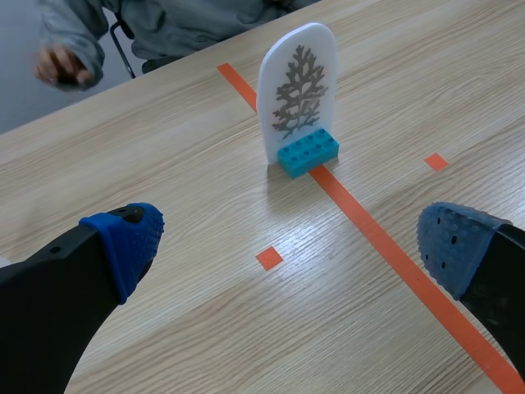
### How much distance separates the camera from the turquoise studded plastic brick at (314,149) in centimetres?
36.3

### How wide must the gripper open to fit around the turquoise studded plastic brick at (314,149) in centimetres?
3.5

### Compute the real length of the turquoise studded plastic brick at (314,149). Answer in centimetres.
6.7

